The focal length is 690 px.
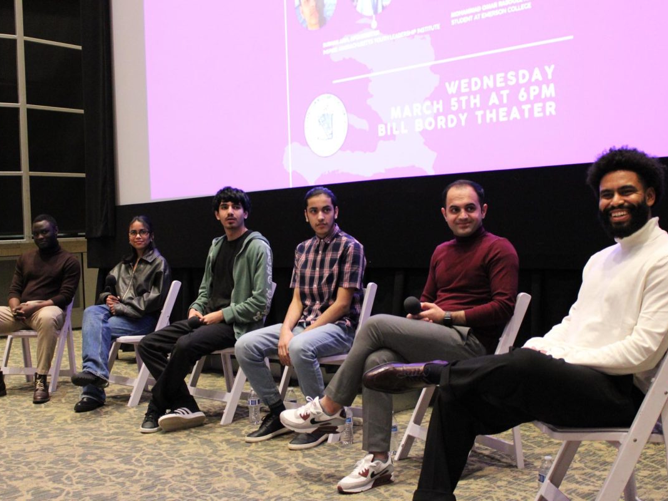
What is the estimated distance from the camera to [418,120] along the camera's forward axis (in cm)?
376

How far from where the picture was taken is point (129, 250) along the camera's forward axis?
5652 mm

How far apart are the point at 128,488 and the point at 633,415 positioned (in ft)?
5.91

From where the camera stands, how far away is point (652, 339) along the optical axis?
1.84 meters

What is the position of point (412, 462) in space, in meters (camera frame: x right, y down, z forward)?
(0.32, 0.86, 2.82)

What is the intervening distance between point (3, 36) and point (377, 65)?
5270 millimetres

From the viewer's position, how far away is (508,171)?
3.40 meters

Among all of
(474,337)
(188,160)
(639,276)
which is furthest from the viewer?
(188,160)

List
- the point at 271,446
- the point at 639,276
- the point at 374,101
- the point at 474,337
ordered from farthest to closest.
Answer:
the point at 374,101 → the point at 271,446 → the point at 474,337 → the point at 639,276

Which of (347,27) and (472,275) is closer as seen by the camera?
(472,275)

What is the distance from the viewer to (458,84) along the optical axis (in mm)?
3597

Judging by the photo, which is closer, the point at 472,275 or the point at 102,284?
the point at 472,275

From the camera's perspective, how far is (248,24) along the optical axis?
470 cm

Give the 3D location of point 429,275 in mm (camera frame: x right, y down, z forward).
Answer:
(413, 109, 2989)

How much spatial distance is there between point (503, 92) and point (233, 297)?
1.74 m

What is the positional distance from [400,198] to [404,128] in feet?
1.27

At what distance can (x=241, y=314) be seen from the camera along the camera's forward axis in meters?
3.59

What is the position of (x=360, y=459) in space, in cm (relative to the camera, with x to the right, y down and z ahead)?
(11, 83, 276)

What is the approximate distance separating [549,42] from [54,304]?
3.36m

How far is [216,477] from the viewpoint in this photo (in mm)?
2708

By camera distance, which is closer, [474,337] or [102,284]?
[474,337]

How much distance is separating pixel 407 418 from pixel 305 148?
5.92ft

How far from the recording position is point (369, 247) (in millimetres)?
3999
